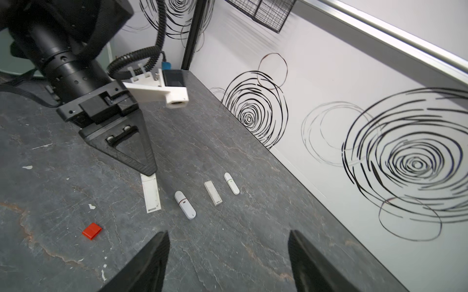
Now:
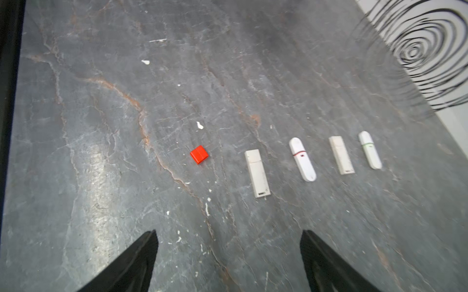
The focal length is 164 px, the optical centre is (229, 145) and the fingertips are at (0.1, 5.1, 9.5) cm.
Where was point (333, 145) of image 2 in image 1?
[207, 188]
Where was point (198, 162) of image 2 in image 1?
[91, 238]
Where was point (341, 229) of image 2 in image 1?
[219, 243]
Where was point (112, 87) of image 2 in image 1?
out of view
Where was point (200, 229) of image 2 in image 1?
out of view
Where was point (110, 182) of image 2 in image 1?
out of view
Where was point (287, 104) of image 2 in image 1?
[170, 169]
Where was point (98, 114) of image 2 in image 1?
out of view
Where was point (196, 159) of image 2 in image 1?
[89, 235]
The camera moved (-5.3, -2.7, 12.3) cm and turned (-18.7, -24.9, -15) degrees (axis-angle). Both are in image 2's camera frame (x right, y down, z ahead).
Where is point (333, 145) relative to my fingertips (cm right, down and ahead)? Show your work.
Same point in image 1: (207, 188)
Lens distortion: small
Corrected for the turn = (207, 188) rotated by (18.7, 24.9, 15) degrees = (276, 136)
Disparity in x = 276 - 333 = -57 px
Pixels from centre = 276 - 229 = 47 px
Depth = (focal length * move right - pixels from centre * move ahead) / disparity = (164 * (-5.3) - 47 * 12.3) / (-57) = (-869.2 - 578.1) / (-57) = -1447.3 / (-57) = 25.4 cm
Right of the camera ≈ 16.3 cm
Down from the camera ≈ 0.0 cm
From the fingertips = (right, down, depth) - fingertips = (16.3, 0.0, 25.4) - (0.1, 5.1, 9.5) = (16.2, -5.1, 15.9) cm
Is that point where the fingertips would close? no
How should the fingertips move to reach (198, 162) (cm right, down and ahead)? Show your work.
Same point in image 1: (91, 238)
Lens distortion: small, but non-square pixels can throw off triangulation
Depth by eye ≈ 19.3 cm
Right of the camera = (x - centre x) * depth / focal length = (198 - 229) * 19.3 / 164 = -3.6 cm
Down from the camera = (y - centre y) * depth / focal length = (162 - 145) * 19.3 / 164 = 2.0 cm
From the fingertips = (right, down, depth) - fingertips = (-3.6, 2.0, 19.3) - (0.1, 5.1, 9.5) = (-3.7, -3.1, 9.8) cm
Is that point where the fingertips would close? no
